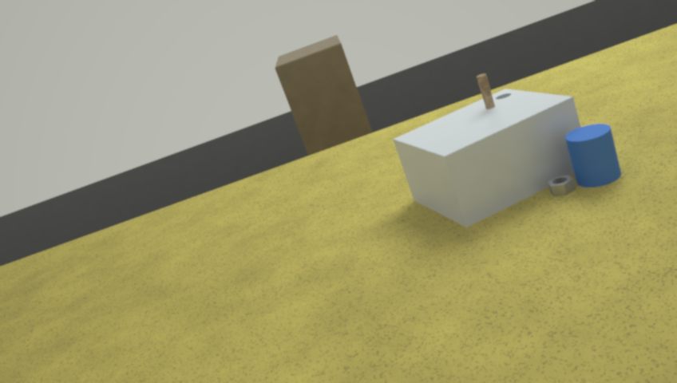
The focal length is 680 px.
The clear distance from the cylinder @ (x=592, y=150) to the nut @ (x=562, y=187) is 0.005 m.
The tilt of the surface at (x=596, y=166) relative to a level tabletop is 90 degrees.
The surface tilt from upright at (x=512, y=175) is 0 degrees.
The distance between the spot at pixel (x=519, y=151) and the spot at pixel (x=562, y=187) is 0.048 m.
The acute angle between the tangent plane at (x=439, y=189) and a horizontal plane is 90 degrees.
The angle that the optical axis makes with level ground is 18 degrees.
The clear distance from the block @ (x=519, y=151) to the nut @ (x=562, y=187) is 0.009 m.
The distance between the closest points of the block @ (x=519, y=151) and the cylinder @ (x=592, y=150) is 0.009 m.
